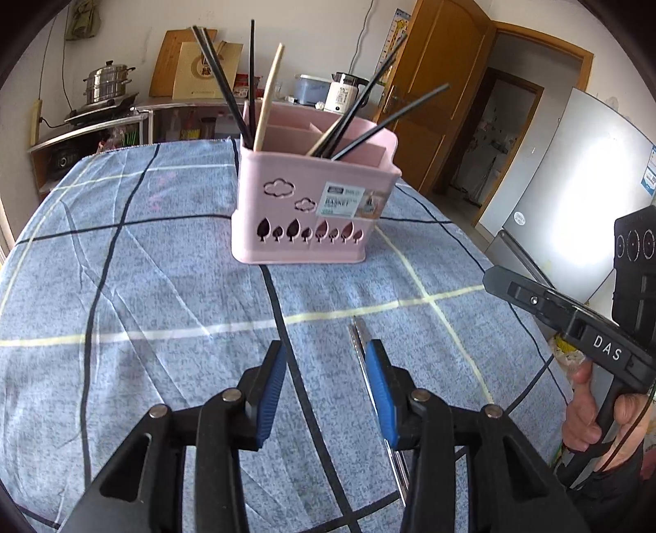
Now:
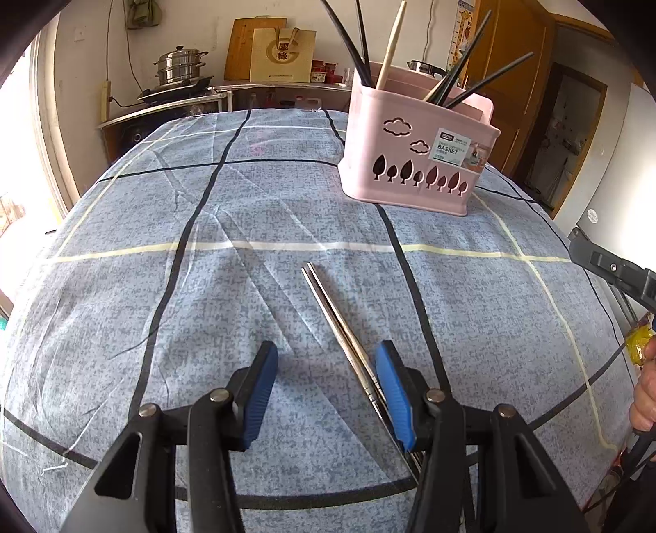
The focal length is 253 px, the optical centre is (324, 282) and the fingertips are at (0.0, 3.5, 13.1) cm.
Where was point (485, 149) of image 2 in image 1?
[382, 195]
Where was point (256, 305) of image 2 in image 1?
[153, 399]
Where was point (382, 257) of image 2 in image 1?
[263, 335]
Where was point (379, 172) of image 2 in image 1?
[264, 234]
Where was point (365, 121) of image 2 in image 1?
[245, 185]
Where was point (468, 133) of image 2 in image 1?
[361, 182]
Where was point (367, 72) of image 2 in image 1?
[248, 131]
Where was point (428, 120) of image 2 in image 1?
[313, 176]
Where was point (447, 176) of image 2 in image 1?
[338, 228]
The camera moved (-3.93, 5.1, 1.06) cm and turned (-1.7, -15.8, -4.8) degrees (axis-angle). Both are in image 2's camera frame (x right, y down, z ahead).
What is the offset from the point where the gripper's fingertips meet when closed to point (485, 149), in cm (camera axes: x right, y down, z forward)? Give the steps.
In image 1: (382, 195)
Lens distortion: too large to triangulate
Estimated depth ≈ 18.6 cm
Right of the camera ≈ 15.9 cm
Down from the camera ≈ -13.1 cm
From the fingertips = (right, down, depth) - fingertips = (15.9, -13.1, 18.6) - (0.0, 3.5, 13.1) = (15.9, -16.6, 5.5) cm
Would closing now pinch that exact spot? no
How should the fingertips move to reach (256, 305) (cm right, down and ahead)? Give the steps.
In image 1: (153, 399)
Lens distortion: too large to triangulate
Estimated depth ≈ 14.1 cm
Right of the camera = (x - centre x) × depth / focal length = (256 - 324) × 14.1 / 253 = -3.8 cm
Down from the camera = (y - centre y) × depth / focal length = (305 - 282) × 14.1 / 253 = 1.3 cm
From the fingertips = (right, down, depth) - fingertips = (-3.8, 1.3, 14.1) - (0.0, 3.5, 13.1) = (-3.8, -2.2, 1.0) cm
Would closing now pinch that exact spot? no
